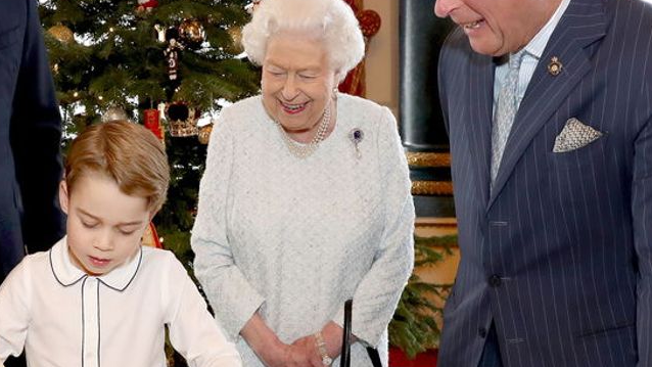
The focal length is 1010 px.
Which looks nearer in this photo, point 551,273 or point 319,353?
point 551,273

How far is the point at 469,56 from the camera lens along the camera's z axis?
6.49 feet

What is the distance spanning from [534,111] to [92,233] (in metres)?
0.76

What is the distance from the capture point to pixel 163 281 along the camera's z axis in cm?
178

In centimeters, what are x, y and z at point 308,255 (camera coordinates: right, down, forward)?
(-4, 16, 233)

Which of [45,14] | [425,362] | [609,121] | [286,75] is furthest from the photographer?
[425,362]

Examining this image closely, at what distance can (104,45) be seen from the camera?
3.47 m

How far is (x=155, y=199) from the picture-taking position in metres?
1.70

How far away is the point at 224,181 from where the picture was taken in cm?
235

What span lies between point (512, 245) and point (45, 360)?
84 centimetres

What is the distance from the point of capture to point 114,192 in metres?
1.64

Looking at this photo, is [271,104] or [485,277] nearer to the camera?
[485,277]

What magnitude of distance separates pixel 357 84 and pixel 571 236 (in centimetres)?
384

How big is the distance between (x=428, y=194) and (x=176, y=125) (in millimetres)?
2312

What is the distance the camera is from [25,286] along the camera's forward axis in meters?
1.73

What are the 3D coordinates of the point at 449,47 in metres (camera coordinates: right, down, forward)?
(0.25, -0.28, 2.10)

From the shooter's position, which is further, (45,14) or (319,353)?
(45,14)

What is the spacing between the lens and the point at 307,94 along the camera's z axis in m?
2.23

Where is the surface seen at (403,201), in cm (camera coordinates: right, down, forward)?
(18, 4, 238)

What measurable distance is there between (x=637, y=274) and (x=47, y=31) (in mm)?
2288

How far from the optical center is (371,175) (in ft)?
7.71

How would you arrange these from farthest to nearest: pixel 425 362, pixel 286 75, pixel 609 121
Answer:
1. pixel 425 362
2. pixel 286 75
3. pixel 609 121

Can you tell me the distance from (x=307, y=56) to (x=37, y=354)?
874 mm
